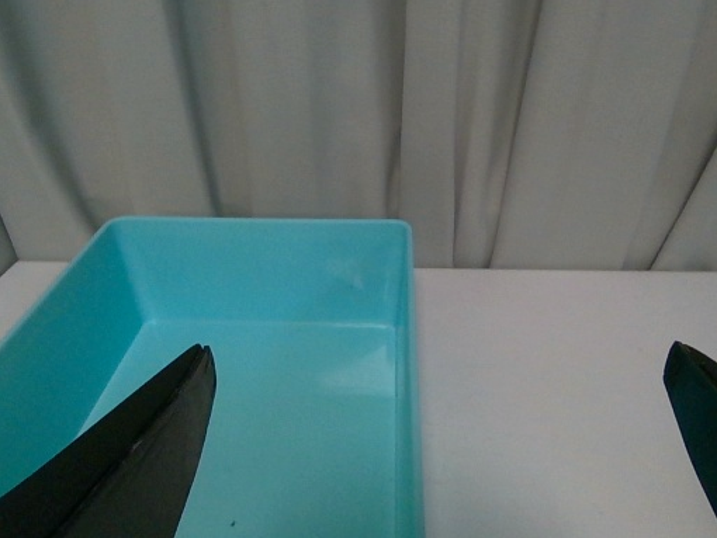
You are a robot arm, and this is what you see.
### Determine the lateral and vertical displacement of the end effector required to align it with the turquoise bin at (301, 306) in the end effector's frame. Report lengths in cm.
It's 7.5 cm to the left and 22.5 cm down.

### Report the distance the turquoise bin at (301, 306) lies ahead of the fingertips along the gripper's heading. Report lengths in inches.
I'd say 12.0 in.

